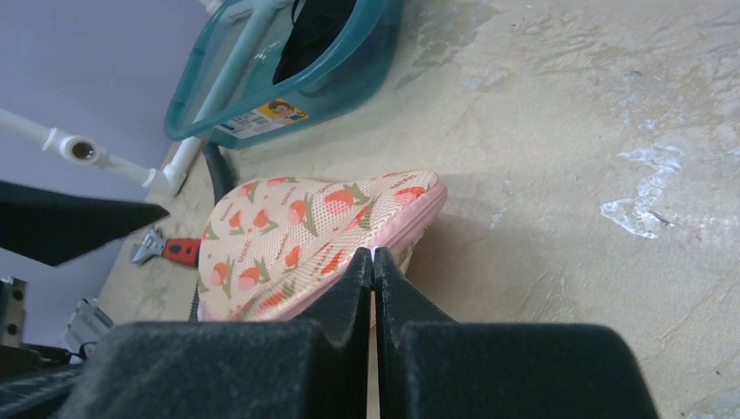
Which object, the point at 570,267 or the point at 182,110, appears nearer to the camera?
the point at 570,267

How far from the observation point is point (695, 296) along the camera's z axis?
0.189m

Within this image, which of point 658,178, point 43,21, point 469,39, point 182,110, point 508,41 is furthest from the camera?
point 43,21

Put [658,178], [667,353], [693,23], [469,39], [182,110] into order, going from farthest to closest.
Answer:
[182,110] → [469,39] → [693,23] → [658,178] → [667,353]

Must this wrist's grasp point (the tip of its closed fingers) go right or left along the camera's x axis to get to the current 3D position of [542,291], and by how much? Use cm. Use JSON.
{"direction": "right", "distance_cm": 10.4}

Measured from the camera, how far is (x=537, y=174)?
0.863 feet

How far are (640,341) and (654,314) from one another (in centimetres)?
1.6

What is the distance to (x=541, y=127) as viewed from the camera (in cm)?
27.4

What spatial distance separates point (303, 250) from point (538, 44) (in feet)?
0.815

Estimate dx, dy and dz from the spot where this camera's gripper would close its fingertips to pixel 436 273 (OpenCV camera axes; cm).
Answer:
(4.6, 2.7, 13.1)

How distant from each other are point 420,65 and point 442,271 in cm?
21.5

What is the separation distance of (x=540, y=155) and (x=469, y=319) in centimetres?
12.4

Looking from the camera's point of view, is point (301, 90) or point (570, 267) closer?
point (570, 267)

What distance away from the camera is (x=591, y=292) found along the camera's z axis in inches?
8.53

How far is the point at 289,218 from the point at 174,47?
0.637 meters

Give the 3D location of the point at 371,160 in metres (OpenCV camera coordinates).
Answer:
(-0.006, -0.054, 0.368)

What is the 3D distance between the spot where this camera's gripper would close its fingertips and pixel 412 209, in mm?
47

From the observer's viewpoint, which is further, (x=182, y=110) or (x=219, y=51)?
(x=219, y=51)

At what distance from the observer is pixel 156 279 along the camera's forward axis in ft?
1.797

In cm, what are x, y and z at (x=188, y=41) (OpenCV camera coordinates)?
(-38.1, -35.2, 75.6)

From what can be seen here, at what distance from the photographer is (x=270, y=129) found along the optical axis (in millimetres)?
456

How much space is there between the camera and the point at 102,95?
667mm

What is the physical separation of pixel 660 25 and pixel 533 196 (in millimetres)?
141

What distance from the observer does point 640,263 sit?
0.208m

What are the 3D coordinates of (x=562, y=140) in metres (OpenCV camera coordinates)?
(0.128, -0.052, 0.261)

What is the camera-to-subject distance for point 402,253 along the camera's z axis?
0.185m

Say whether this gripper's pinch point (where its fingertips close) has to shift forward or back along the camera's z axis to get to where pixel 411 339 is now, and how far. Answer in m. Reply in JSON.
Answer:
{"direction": "back", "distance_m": 0.115}
